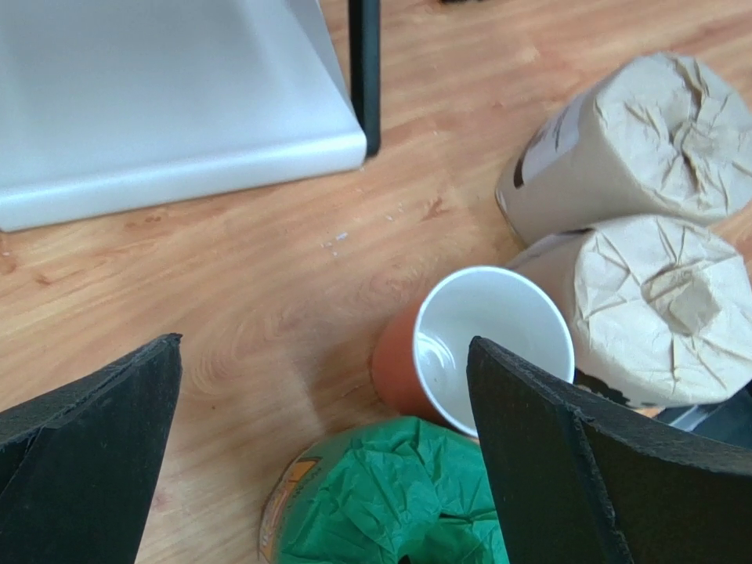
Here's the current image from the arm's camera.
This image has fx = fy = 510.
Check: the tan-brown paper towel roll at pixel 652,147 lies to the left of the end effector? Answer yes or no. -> No
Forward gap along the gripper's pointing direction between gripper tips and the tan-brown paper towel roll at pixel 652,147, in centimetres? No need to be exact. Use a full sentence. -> The approach-axis offset between the TCP and the tan-brown paper towel roll at pixel 652,147 is 15 centimetres.
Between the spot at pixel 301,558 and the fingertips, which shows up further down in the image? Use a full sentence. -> The spot at pixel 301,558 is further down in the image.
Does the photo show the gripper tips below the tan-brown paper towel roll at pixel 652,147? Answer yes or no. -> Yes.
